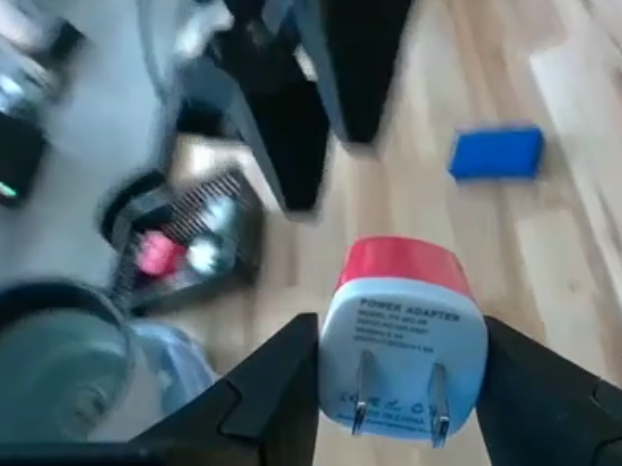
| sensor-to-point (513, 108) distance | 38 cm |
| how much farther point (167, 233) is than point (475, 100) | 13 cm |
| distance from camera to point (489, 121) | 39 cm |
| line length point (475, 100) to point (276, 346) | 37 cm |
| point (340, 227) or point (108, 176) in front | Point (340, 227) |
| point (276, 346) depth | 9 cm |
